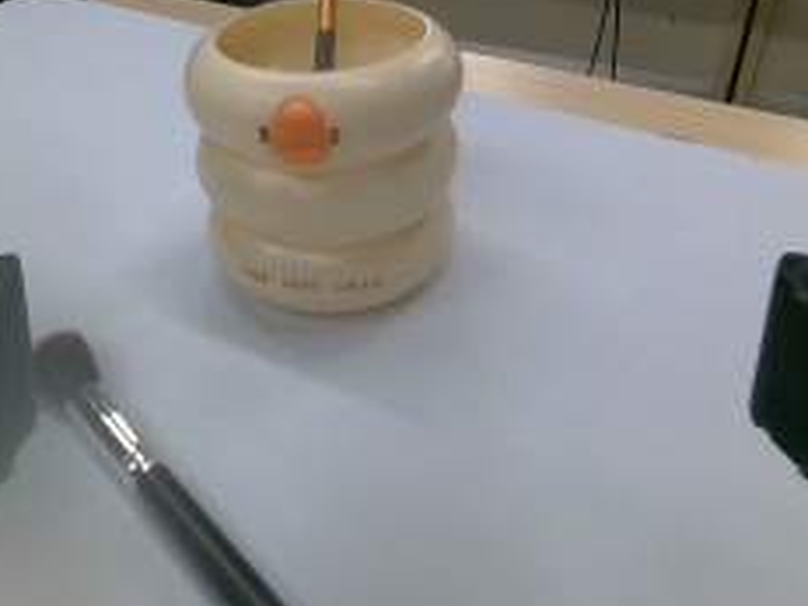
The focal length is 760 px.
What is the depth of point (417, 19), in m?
0.287
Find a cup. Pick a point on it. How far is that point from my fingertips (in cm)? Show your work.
Where the fingertips would meet: pixel (384, 273), depth ≈ 11.2 cm
Cup: pixel (327, 145), depth ≈ 24.5 cm
Forward = object depth − fingertip depth = 24.5 − 11.2 = 13.3 cm
Right of the fingertips ≈ -0.8 cm
Down from the fingertips ≈ -3.3 cm
Straight-line distance = √(forward² + right² + down²) = √(13.3² + (-0.8)² + (-3.3)²) = 13.7 cm
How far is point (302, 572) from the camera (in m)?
0.210
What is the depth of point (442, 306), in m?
0.300
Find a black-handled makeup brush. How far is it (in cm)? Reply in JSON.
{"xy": [64, 369], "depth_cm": 26.1}
